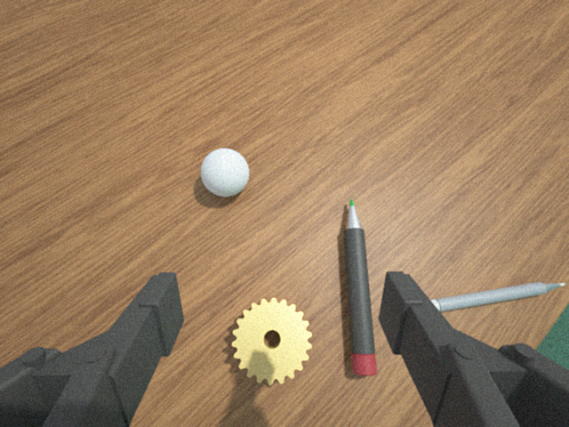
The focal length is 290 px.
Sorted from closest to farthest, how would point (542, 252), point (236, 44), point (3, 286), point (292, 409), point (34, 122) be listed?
1. point (292, 409)
2. point (3, 286)
3. point (542, 252)
4. point (34, 122)
5. point (236, 44)

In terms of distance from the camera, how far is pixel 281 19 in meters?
0.367

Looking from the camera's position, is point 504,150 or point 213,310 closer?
point 213,310

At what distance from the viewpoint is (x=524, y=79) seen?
0.351 m

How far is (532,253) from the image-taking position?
0.272m

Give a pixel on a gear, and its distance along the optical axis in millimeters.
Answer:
(265,356), 209 millimeters

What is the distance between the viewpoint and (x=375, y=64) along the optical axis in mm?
347

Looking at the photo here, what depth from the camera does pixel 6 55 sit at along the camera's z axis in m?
0.323

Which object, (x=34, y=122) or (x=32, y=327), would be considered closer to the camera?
(x=32, y=327)

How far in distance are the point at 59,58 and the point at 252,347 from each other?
1.230ft

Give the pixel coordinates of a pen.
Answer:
(493,295)

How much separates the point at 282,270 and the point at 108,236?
158mm

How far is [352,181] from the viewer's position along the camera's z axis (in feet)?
0.948

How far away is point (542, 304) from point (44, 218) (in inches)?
17.71

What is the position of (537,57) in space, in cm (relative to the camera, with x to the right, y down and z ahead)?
(32.1, -19.8, 36.6)

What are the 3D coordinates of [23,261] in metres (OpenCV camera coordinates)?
(-0.221, 0.041, 0.245)

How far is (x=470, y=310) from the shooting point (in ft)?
0.819

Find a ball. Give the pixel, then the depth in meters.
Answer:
(224,173), 0.240 meters

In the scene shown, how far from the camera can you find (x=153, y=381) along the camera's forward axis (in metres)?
0.219

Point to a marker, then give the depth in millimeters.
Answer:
[358, 297], 231 millimeters

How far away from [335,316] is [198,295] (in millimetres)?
116
